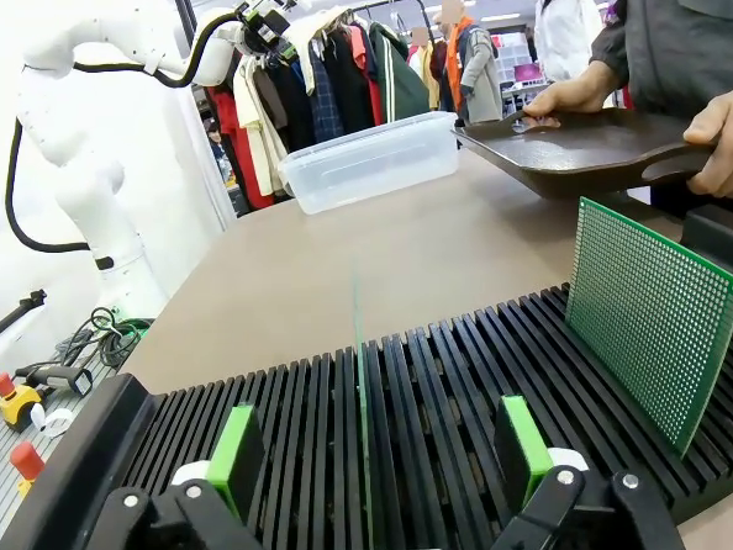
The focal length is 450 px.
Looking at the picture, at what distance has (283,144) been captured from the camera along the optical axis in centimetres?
195.2

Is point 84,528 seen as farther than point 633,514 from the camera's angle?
Yes

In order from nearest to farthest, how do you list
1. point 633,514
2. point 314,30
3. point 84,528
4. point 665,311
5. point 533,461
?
point 633,514
point 533,461
point 665,311
point 84,528
point 314,30

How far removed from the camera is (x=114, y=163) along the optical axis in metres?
0.84

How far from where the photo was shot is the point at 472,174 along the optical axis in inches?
29.25

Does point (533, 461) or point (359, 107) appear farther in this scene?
point (359, 107)

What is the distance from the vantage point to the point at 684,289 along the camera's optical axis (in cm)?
13.9

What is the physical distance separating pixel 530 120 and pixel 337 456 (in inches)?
24.59

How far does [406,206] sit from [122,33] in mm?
707

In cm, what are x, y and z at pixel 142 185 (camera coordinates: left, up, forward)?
(100.4, 40.6, 180.2)

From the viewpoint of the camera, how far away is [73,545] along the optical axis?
6.40 inches

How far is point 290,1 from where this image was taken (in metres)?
0.75

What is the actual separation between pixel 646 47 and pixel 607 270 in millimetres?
463

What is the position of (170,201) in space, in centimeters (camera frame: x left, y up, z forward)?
(87.3, 33.1, 184.3)

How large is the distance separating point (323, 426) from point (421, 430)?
53 millimetres

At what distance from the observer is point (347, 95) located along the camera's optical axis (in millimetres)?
1804

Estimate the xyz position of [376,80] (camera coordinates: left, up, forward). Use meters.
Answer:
(-0.043, 0.826, 1.772)

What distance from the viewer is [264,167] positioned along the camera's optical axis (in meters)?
1.97

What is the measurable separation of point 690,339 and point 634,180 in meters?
0.25

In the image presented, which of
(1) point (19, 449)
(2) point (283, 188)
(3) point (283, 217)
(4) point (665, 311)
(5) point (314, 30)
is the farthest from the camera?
(2) point (283, 188)

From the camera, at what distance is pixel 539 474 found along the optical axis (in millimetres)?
105

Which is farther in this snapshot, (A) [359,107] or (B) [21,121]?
(A) [359,107]

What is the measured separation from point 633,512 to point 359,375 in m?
0.18
